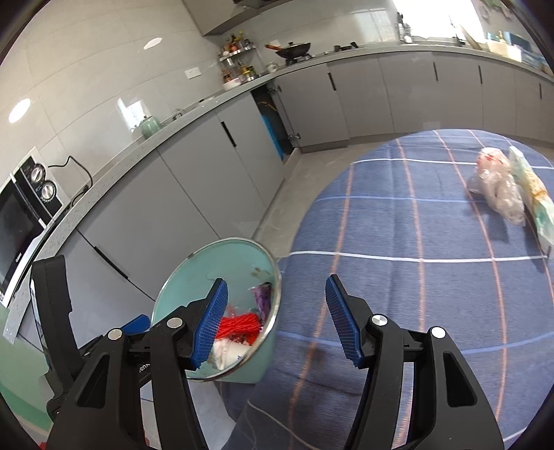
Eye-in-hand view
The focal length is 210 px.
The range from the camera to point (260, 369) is 206 mm.
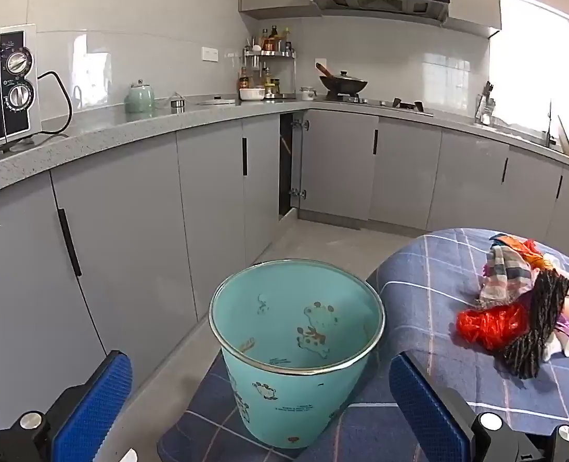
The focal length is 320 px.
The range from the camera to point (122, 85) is 1174 mm.
